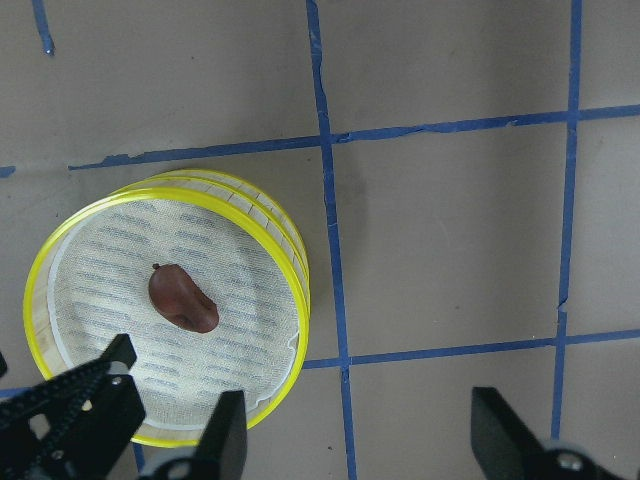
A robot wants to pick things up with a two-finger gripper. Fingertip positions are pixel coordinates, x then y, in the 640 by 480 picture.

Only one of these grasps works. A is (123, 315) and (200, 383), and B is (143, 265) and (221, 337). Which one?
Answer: B

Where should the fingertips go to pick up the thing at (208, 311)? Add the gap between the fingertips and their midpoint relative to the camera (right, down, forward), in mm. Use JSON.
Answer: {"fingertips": [[158, 324], [207, 280]], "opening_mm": 58, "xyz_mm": [-116, 52, 387]}

